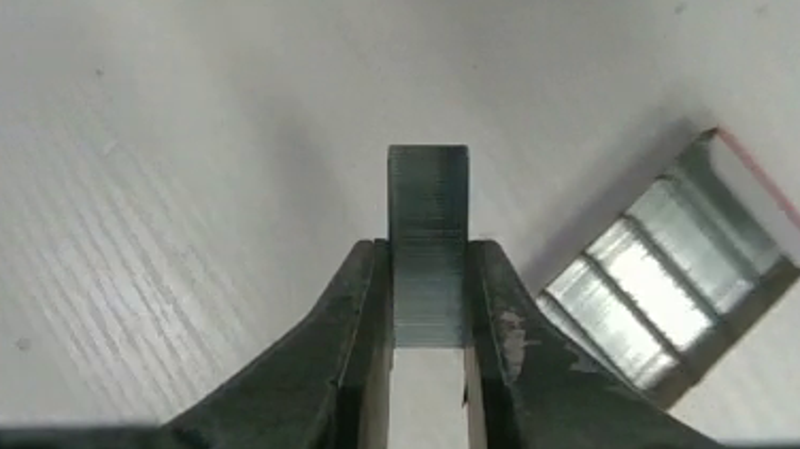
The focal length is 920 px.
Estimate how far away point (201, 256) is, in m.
0.199
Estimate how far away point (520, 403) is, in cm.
8.2
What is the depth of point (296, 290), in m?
0.203
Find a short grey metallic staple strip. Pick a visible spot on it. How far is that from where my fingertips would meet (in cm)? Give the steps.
Where the fingertips would meet: pixel (430, 260), depth: about 14.9 cm
Short grey metallic staple strip: pixel (430, 169), depth: about 14.3 cm
Forward = object depth - fingertip depth = 14.3 - 14.9 = -0.6 cm
Right of the fingertips: about 0.0 cm
Down from the fingertips: about -1.5 cm
Total distance = sqrt(forward^2 + right^2 + down^2) = sqrt((-0.6)^2 + 0.0^2 + (-1.5)^2) = 1.6 cm
